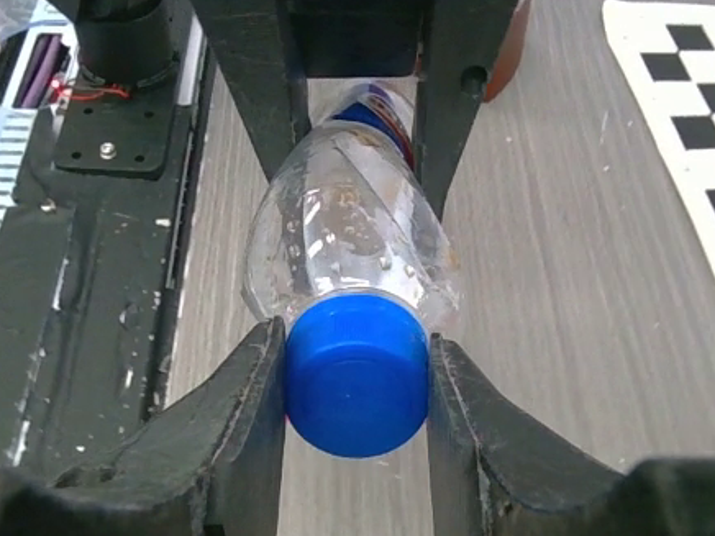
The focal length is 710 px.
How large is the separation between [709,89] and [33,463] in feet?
1.811

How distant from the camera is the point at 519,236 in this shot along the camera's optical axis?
46.7 centimetres

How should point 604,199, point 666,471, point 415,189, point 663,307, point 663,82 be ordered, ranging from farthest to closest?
point 663,82 > point 604,199 > point 663,307 > point 415,189 > point 666,471

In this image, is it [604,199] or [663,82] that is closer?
[604,199]

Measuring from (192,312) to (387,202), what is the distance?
0.872 ft

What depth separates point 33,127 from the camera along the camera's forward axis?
1.563 feet

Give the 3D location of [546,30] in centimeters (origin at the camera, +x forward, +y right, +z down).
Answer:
(59.2, 16.0, -20.0)

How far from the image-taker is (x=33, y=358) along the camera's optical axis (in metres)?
0.387

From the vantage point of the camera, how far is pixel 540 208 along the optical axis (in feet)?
1.582

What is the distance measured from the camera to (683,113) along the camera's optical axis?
21.62 inches

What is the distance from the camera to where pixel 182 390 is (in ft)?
1.274

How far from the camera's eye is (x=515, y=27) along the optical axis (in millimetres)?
511

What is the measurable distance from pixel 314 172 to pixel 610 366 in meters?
0.301

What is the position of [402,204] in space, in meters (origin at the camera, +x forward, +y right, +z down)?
(0.176, 0.011, -0.016)

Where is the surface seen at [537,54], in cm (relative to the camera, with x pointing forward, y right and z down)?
(57.3, 14.6, -17.4)

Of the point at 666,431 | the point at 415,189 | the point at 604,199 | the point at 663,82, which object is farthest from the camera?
the point at 663,82

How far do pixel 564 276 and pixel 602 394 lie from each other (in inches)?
3.23

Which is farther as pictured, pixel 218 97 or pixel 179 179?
pixel 218 97

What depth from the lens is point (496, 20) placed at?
17.6 cm

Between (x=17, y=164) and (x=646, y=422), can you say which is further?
(x=17, y=164)

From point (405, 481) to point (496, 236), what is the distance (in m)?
0.175

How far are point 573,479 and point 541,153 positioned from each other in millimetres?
466

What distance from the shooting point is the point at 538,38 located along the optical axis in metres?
0.583
